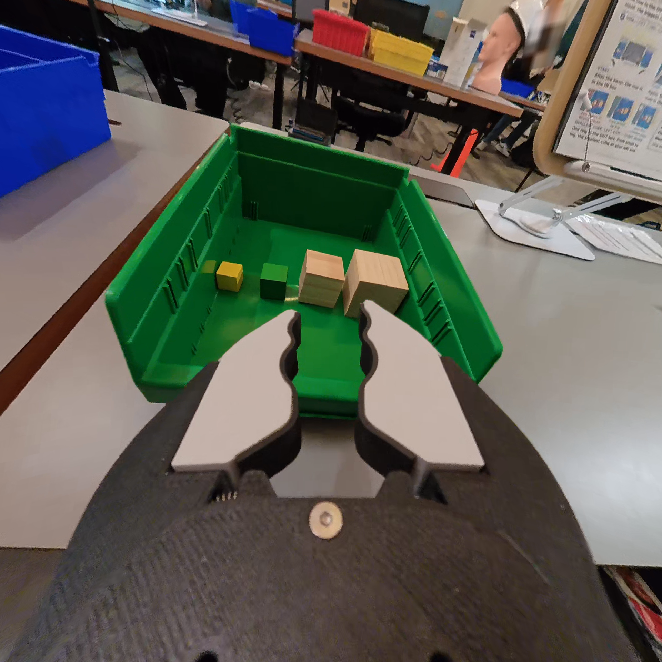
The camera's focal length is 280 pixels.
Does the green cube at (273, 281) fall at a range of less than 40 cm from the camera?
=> Yes.
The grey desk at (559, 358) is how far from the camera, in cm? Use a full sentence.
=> The range from the camera to the grey desk at (559, 358) is 33.6 cm.
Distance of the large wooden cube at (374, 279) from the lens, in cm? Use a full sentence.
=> The camera is separated from the large wooden cube at (374, 279) by 26.4 cm.
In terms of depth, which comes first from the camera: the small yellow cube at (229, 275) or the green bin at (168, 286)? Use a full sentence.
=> Of the two, the small yellow cube at (229, 275) and the green bin at (168, 286), the one nearest the camera is the green bin.
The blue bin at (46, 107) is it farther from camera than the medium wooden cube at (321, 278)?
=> Yes.
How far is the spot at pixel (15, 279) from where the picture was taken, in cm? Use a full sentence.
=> The estimated depth of the spot at pixel (15, 279) from the camera is 24.2 cm.
